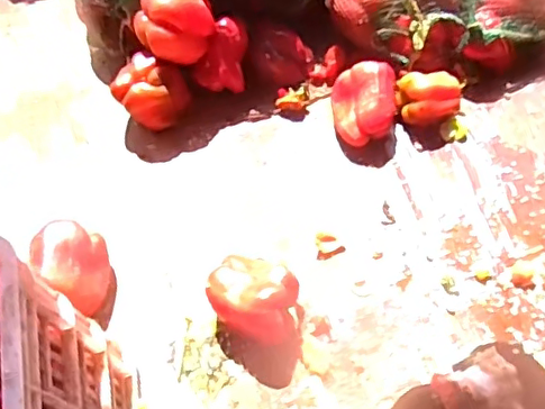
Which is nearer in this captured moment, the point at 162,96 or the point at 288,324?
the point at 288,324

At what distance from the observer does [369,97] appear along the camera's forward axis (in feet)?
2.932

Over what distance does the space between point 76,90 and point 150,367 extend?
20.03 inches

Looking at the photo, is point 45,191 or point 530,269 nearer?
point 530,269

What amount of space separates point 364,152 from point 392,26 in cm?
20.2

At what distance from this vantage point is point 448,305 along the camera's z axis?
0.788 meters

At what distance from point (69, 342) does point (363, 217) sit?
427 millimetres

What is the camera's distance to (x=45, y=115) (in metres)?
1.045

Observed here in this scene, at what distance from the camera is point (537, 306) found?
77.3 centimetres

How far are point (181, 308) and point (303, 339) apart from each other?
0.168 meters

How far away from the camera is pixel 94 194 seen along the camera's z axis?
37.38 inches

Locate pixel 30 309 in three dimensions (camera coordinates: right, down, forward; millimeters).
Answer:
(-199, 87, 536)

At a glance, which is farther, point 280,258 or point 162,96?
point 162,96

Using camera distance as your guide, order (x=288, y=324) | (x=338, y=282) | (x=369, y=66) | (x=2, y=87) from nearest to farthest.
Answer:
1. (x=288, y=324)
2. (x=338, y=282)
3. (x=369, y=66)
4. (x=2, y=87)

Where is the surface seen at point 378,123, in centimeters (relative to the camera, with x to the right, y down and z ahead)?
(15.3, -11.8, 89.6)

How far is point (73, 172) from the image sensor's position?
0.981 meters

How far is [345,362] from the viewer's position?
76.2 cm

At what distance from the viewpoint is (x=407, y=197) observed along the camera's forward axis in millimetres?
879

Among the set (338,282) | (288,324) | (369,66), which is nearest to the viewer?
(288,324)

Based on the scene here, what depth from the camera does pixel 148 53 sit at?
0.955 m

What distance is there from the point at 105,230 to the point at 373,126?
1.349 feet

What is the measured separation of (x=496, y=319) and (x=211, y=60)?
21.87 inches

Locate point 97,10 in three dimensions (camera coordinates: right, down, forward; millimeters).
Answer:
(-271, -302, 1003)
